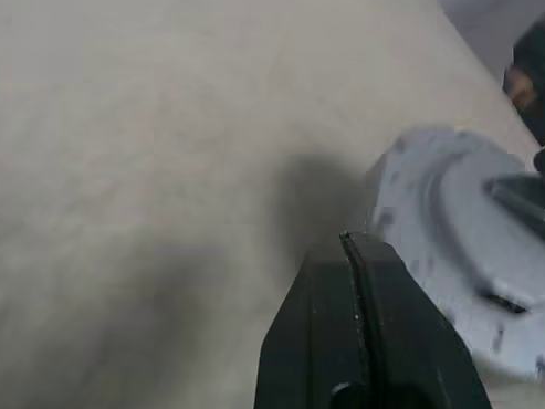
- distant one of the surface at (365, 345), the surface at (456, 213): the surface at (456, 213)
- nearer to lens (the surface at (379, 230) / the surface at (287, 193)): the surface at (379, 230)
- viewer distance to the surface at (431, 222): 0.131 m
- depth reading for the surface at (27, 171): 0.131 m
